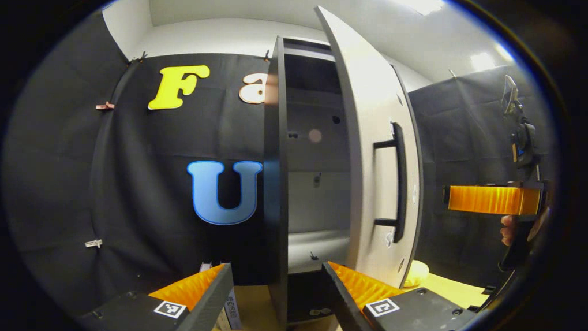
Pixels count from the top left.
### Would you say the surface at <202, 65> lies more than 39 cm from where the camera is? Return a boolean.
true

### Seen from the camera, which is farther off, the surface at <286, 276> or the surface at <231, 145>?
the surface at <231, 145>

### Between the surface at <186, 175> and the surface at <231, 145>, what's the distance?
approx. 24.4 cm

